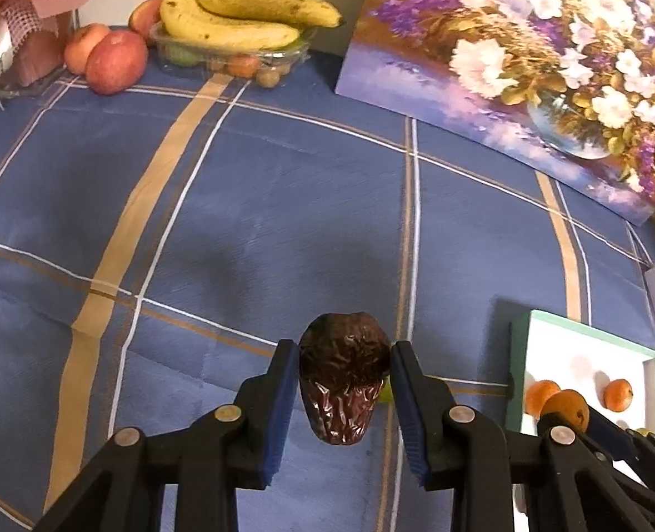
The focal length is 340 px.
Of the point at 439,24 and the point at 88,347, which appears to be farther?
the point at 439,24

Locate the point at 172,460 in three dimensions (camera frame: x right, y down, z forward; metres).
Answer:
(-0.036, 0.045, 0.064)

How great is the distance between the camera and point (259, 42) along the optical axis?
29.7 centimetres

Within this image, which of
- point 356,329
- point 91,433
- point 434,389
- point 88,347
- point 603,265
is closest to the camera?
point 434,389

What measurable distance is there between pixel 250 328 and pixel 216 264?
0.178ft

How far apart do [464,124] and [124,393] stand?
0.441 meters

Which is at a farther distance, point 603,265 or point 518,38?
point 603,265

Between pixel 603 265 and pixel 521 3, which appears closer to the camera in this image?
pixel 521 3

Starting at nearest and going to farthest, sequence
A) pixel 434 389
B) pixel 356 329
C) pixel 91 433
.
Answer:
pixel 434 389 → pixel 356 329 → pixel 91 433

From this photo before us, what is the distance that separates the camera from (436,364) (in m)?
0.249

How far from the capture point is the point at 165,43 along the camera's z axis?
0.285m

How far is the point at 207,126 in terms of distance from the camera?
29.8 cm

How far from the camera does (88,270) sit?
0.215 metres

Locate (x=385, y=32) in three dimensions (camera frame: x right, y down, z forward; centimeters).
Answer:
(6.0, -25.0, 29.9)

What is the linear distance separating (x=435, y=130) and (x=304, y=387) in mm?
357

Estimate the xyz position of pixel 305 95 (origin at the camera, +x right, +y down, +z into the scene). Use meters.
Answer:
(-0.026, -0.193, 0.351)

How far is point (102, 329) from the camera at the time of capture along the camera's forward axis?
20.1cm

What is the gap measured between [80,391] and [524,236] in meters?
0.431

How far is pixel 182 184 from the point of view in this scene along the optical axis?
0.265 metres

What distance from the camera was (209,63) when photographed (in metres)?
0.329

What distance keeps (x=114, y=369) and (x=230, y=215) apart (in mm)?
148

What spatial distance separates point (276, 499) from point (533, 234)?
357 mm

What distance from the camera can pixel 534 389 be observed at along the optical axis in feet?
0.775
